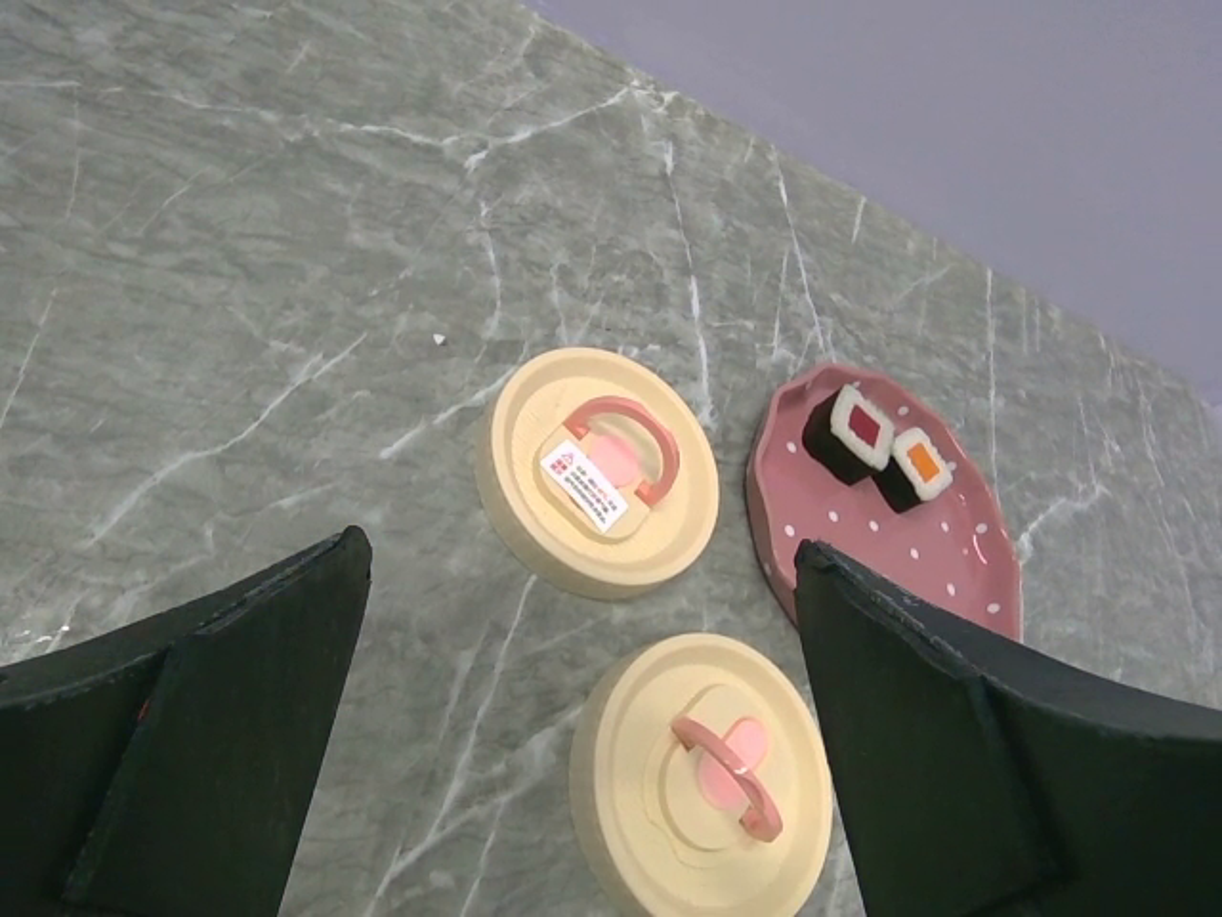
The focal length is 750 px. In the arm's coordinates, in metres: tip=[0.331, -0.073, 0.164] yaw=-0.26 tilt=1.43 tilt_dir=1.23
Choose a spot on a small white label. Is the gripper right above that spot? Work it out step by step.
Small white label: at (566, 463)
Spot straight below the gripper: (380, 699)
Offset right in the picture ≈ 0.056 m
Offset up in the picture ≈ 0.102 m
Picture right, in the arm's axes = (cos(yaw), sin(yaw)) = (cos(-0.26), sin(-0.26)) = (0.966, -0.257)
Picture up, in the arm's axes = (-sin(yaw), cos(yaw)) = (0.257, 0.966)
Move = offset right × picture right + offset up × picture up = 0.056 × (0.966, -0.257) + 0.102 × (0.257, 0.966) = (0.080, 0.084) m
New position = tip + move = (0.331, -0.073) + (0.080, 0.084) = (0.411, 0.011) m
Distance to move = √(0.080² + 0.084²) = 0.116 m
Lined up (within 0.02 m)? 0.116 ≥ 0.02, so no
